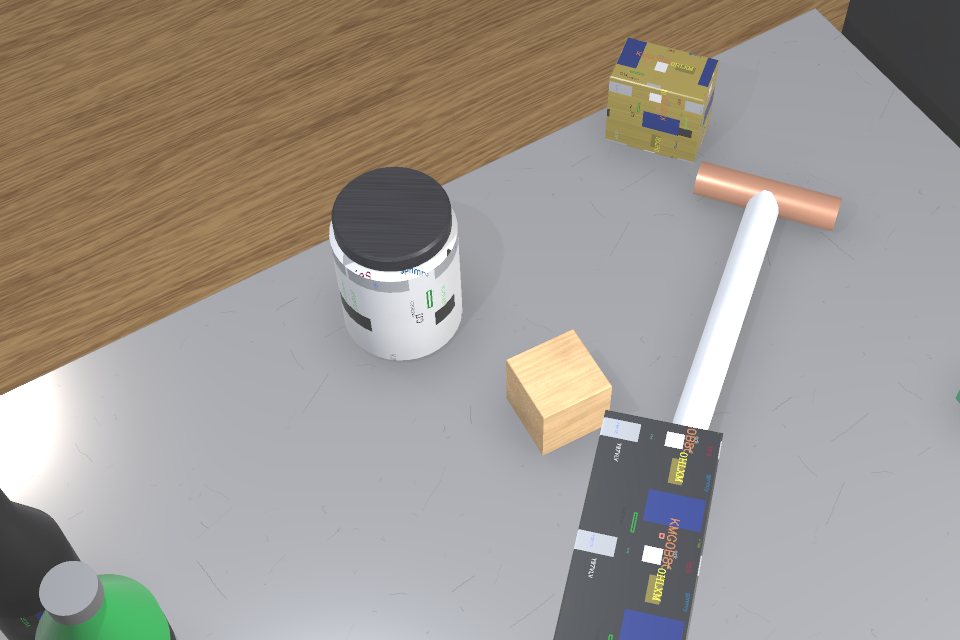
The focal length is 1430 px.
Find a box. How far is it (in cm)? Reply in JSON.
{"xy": [660, 99], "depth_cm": 109.3}
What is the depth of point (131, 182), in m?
2.08
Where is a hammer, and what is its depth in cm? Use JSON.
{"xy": [741, 272], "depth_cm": 105.0}
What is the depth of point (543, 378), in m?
0.97
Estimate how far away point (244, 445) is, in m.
1.01
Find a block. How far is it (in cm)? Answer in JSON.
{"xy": [557, 391], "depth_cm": 96.5}
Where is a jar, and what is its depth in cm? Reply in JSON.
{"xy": [397, 262], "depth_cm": 94.2}
